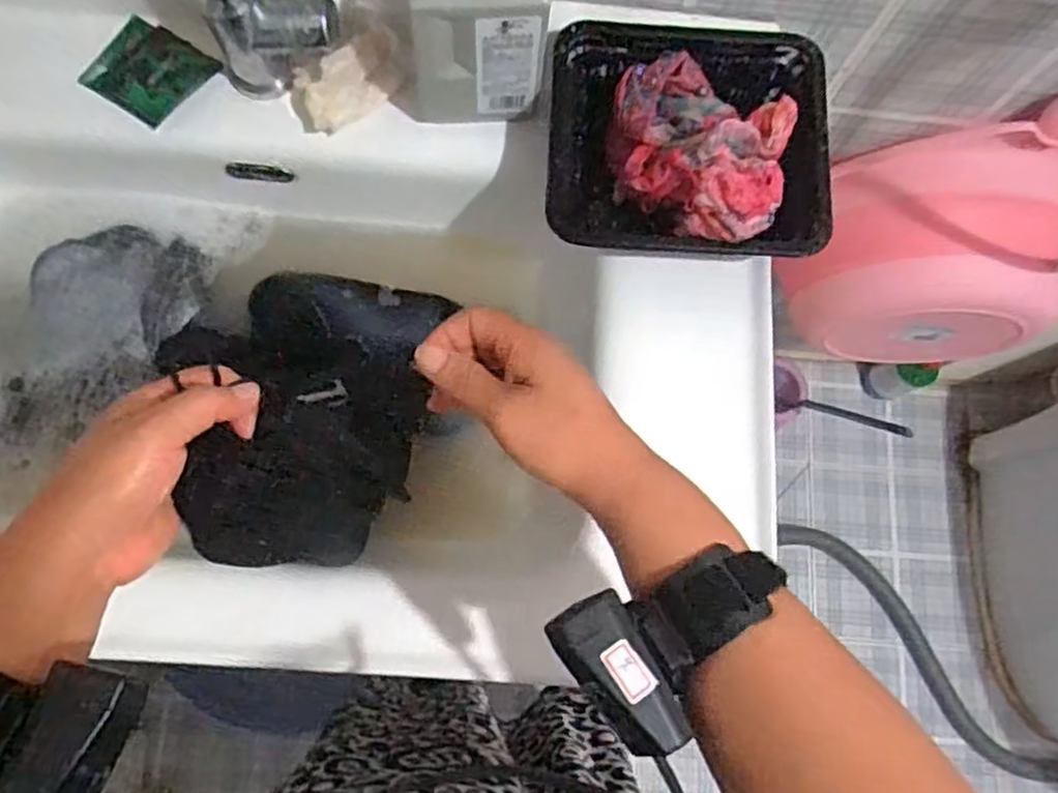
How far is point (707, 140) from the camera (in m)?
0.470
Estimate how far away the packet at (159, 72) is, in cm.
54.9
